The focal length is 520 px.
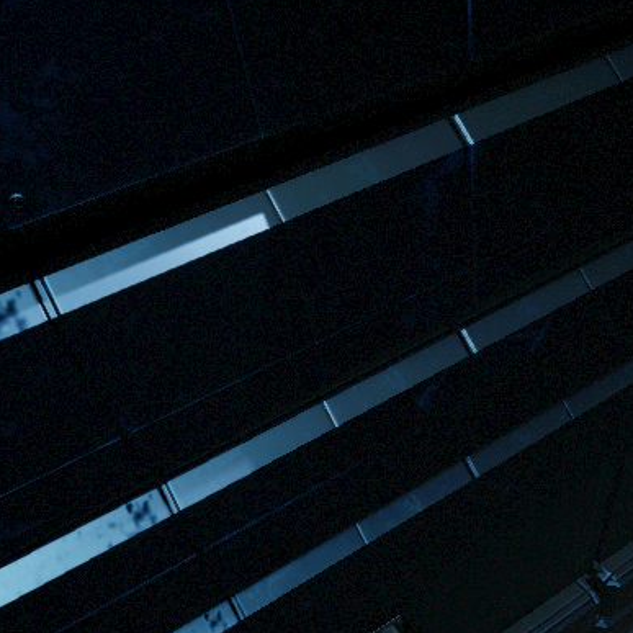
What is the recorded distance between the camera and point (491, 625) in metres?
4.62

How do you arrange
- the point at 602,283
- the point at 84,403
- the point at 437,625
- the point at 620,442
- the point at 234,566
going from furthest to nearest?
the point at 437,625 > the point at 620,442 > the point at 602,283 > the point at 234,566 > the point at 84,403

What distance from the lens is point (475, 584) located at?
4066mm

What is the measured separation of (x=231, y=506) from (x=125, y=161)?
1.41 m

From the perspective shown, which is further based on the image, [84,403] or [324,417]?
[324,417]

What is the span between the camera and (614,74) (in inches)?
86.0

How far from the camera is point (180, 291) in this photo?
166 centimetres

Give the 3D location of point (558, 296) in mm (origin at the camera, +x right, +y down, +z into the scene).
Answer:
(1195, -81, 2638)

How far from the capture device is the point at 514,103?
6.73 feet

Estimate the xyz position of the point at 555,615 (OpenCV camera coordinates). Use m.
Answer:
(2.40, 3.03, 4.99)

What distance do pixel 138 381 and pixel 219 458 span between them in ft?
1.89

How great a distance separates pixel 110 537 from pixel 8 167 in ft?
4.51

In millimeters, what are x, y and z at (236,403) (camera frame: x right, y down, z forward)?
(-305, 335, 1937)

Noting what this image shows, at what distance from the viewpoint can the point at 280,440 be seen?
218 cm

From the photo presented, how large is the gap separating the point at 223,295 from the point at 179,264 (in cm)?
18

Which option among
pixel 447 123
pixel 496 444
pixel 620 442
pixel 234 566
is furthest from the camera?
pixel 620 442

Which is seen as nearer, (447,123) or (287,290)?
(287,290)

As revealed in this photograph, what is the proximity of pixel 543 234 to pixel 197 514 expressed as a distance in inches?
74.9

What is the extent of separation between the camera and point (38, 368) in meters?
1.55

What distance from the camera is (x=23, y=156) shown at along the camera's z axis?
4.38 ft

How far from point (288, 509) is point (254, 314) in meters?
1.03

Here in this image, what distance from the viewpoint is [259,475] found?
2.14 m

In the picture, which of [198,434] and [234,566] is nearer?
[198,434]
